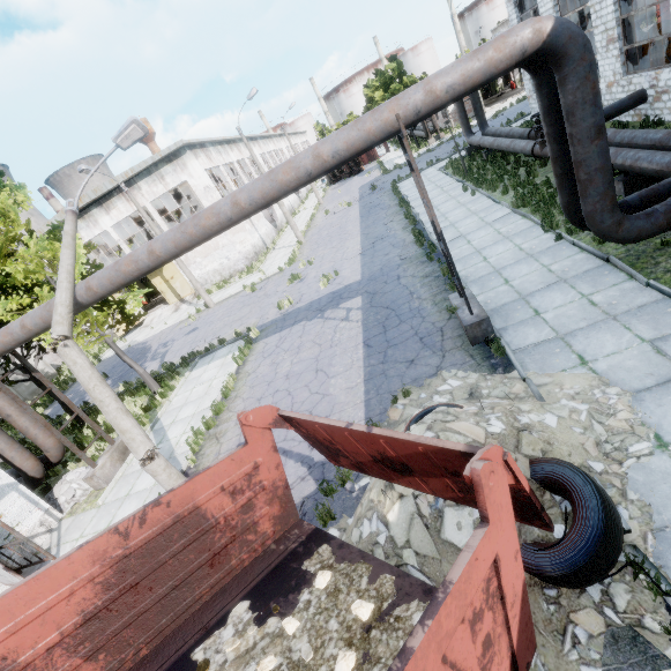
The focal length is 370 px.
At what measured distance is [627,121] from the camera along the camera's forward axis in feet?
49.4

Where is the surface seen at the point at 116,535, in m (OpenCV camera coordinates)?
(-2.10, 1.91, 3.59)

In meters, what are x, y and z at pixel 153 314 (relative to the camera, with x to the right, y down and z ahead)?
(-16.44, -1.91, 33.69)

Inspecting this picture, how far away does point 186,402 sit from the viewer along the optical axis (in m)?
14.3

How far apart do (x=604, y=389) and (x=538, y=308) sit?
119 inches

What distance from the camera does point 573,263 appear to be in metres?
9.32

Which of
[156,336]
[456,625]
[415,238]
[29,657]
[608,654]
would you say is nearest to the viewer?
[456,625]

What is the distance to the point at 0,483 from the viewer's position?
10609mm

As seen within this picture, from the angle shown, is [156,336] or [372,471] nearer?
[372,471]

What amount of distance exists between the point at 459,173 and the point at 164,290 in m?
25.4

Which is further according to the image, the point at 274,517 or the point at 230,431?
the point at 230,431

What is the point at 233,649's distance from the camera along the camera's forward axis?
11.5 feet

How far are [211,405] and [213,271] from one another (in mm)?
21956

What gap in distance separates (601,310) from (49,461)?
1695 cm

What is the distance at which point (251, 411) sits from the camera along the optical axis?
4.59 meters

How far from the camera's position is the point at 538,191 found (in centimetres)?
1323

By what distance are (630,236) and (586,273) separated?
157 cm

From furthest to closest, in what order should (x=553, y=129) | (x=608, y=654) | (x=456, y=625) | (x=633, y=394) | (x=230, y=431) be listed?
(x=230, y=431), (x=553, y=129), (x=633, y=394), (x=608, y=654), (x=456, y=625)

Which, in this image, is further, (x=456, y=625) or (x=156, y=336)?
(x=156, y=336)

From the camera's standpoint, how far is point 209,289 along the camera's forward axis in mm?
31470

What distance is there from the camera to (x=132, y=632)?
3.66 metres

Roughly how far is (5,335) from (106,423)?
25.5 feet

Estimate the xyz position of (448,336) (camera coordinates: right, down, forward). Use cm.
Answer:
(290, 2, 940)
